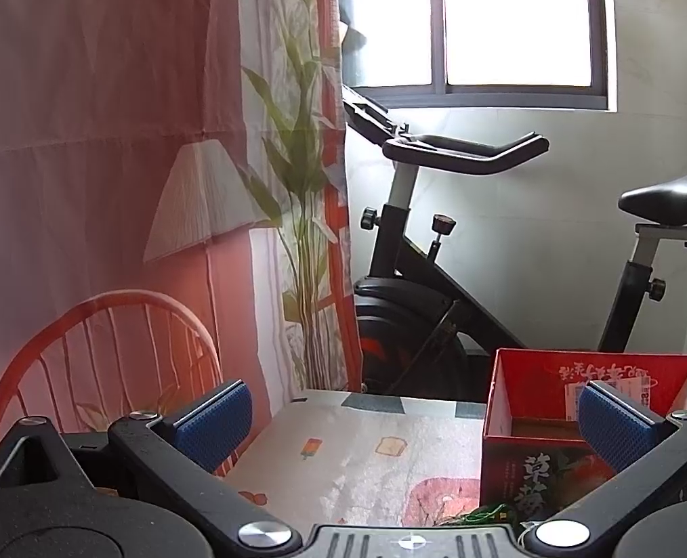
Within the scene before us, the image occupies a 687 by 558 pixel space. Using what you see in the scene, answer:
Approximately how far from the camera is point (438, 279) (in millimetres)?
1187

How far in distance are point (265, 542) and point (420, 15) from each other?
5.373 ft

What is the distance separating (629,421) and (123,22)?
0.524 meters

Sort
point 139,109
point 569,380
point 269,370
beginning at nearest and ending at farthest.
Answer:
point 139,109 < point 569,380 < point 269,370

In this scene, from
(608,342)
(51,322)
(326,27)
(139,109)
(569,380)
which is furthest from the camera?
(608,342)

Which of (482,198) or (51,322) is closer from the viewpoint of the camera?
(51,322)

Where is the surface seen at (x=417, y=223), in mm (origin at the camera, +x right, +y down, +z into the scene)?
(216, -162, 1470)

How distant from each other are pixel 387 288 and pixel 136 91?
0.847m

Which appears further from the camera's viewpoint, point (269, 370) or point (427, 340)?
point (427, 340)

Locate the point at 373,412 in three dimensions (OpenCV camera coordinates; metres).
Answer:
(0.046, 0.218, 0.809)

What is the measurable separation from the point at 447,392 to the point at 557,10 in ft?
3.847

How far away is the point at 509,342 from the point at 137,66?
1.010 metres

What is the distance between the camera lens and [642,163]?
1.191 meters

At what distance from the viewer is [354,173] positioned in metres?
1.490

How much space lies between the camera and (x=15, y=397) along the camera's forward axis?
34.5 cm

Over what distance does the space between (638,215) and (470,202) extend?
0.511 m

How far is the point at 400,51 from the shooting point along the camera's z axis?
59.01 inches

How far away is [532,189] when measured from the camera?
1.321 meters

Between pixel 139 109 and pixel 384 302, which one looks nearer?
pixel 139 109

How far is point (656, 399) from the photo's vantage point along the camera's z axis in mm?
631

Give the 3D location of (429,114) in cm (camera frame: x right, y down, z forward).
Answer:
(23.6, -46.7, 137.6)

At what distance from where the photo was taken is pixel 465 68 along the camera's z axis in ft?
4.722

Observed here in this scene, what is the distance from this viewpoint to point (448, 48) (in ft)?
4.705
